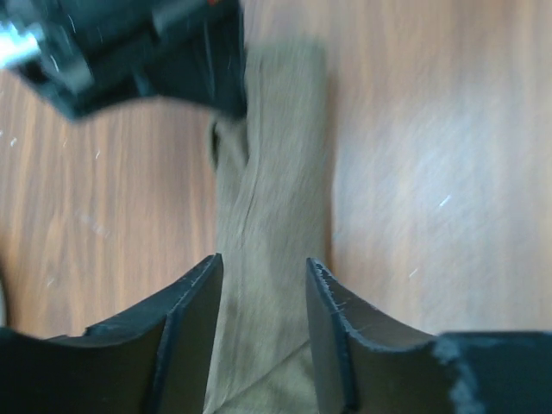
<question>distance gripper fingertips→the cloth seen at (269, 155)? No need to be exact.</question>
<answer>about 10 centimeters</answer>
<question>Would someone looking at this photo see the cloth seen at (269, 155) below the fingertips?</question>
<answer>no</answer>
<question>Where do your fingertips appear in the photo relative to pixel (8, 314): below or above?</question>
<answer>above</answer>
